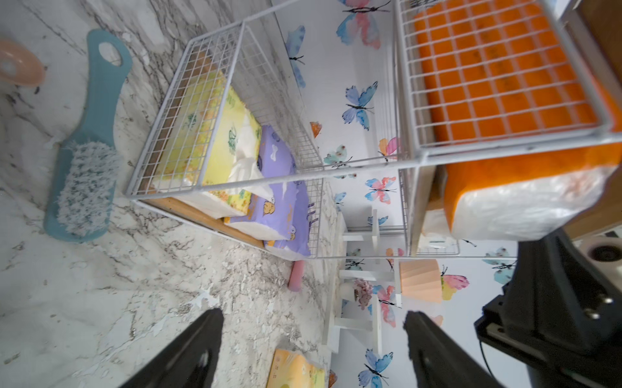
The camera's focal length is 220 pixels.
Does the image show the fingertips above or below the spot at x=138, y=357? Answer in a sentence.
In the image, the fingertips are above the spot at x=138, y=357.
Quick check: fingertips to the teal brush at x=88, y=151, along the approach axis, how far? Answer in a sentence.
The teal brush at x=88, y=151 is 9.6 centimetres ahead.
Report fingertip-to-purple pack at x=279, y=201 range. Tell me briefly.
Around 22.0 centimetres, I'd say.
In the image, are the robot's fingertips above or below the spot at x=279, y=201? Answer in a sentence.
The robot's fingertips appear below the spot at x=279, y=201 in the image.
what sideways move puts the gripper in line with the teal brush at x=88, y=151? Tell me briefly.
Close to 16.6 centimetres to the left.
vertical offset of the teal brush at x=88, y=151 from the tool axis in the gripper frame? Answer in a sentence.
I'd say 4.4 centimetres up.
